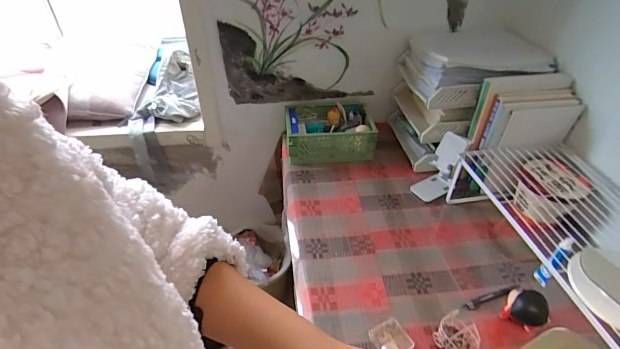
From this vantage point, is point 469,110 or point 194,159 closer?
point 469,110

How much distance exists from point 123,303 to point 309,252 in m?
0.653

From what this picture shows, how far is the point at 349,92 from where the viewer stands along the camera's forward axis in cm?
112.9

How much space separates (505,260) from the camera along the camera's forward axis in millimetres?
806

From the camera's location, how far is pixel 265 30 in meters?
0.990

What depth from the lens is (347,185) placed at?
0.989 m

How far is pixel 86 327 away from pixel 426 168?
3.119 ft

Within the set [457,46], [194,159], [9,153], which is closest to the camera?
[9,153]

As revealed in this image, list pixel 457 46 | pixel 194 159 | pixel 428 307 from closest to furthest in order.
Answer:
pixel 428 307
pixel 457 46
pixel 194 159

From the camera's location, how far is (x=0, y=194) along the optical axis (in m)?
0.155

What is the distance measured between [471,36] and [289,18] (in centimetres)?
51.1

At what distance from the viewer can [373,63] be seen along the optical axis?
107.8cm

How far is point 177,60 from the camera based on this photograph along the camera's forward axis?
4.068 ft

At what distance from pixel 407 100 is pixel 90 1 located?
137.3cm

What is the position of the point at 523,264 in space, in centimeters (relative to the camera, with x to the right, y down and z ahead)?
(46.7, 19.8, 79.7)

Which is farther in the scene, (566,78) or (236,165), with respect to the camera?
(236,165)

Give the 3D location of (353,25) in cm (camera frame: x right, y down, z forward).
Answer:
(11.9, -41.1, 100.3)

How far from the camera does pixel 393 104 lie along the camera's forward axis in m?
1.155

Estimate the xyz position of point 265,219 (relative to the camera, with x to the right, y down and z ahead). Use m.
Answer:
(-0.171, 0.171, 1.401)

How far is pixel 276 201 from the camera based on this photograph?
131.0 cm

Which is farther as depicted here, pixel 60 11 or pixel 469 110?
pixel 60 11

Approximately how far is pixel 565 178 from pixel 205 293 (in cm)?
83.7

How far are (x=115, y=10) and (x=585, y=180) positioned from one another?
1765 millimetres
